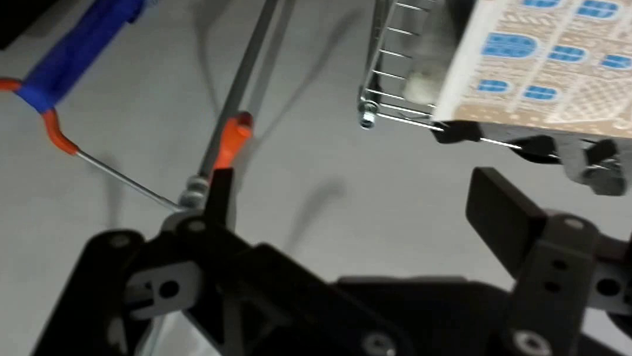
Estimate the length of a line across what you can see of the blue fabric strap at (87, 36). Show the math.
Real size ~ 4.8 cm
Edges: (76, 25), (102, 50)
Size in pixels = sqrt((102 - 76)**2 + (50 - 25)**2) = 36 px
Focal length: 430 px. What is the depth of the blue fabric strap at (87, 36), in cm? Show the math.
Distance = focal length * real size / size in pixels = 430 * 4.8 / 36 = 57.3 cm
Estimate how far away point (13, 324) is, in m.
0.732
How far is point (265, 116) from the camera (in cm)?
101.5
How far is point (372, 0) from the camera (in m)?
1.312
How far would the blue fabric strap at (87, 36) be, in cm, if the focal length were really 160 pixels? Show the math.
Distance = focal length * real size / size in pixels = 160 * 4.8 / 36 = 21.3 cm
